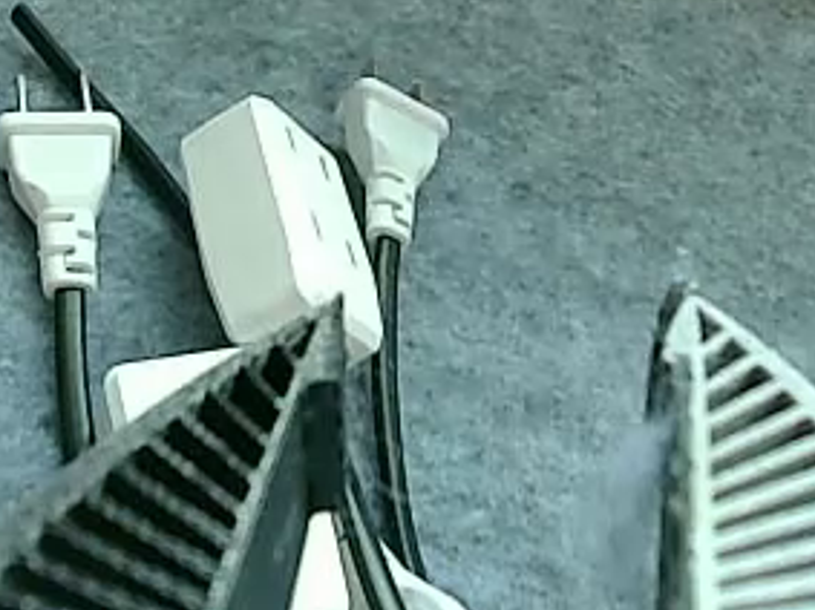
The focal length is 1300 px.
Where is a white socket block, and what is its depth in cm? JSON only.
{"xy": [275, 217], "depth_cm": 22.1}
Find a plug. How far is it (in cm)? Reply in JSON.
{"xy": [56, 156], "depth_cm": 23.7}
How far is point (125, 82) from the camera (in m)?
0.273
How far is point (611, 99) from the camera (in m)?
0.316
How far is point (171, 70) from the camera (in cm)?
28.0
